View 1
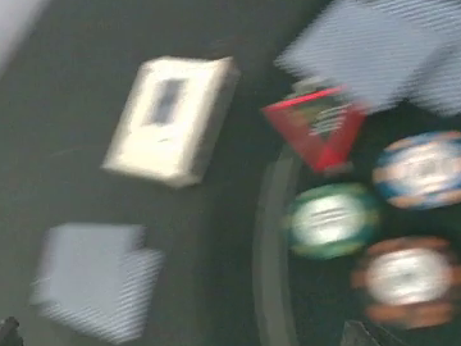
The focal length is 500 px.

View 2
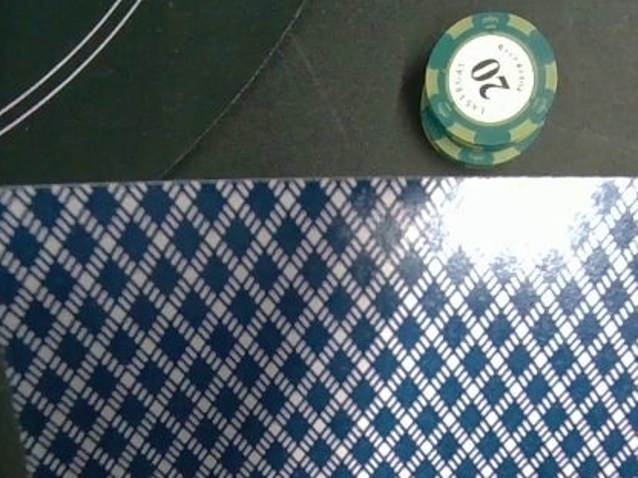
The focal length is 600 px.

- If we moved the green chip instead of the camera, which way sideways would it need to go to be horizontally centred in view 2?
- Left.
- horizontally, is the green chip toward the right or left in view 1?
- Right.
